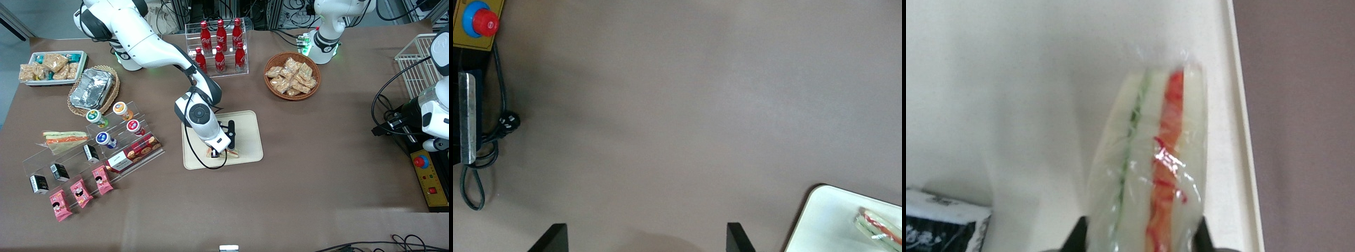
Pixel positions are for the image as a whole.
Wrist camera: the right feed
Up or down, in the image from the gripper's camera, to point the fingers at the small black packet @ <930, 247>?
A. down B. up
A
By how much should the gripper move forward to bring its tips level with the small black packet @ <930, 247>?
1.8 cm
Relative to the gripper, how far over to the left or right is the small black packet @ <930, 247>?
A. left 11.8 cm B. right 11.8 cm
A
